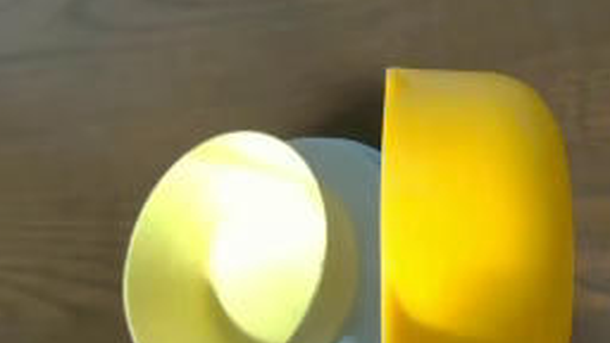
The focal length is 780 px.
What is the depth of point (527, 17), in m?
0.398
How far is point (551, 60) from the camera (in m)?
0.383
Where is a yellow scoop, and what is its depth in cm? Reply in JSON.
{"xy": [472, 156], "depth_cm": 11.3}
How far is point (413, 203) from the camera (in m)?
0.110
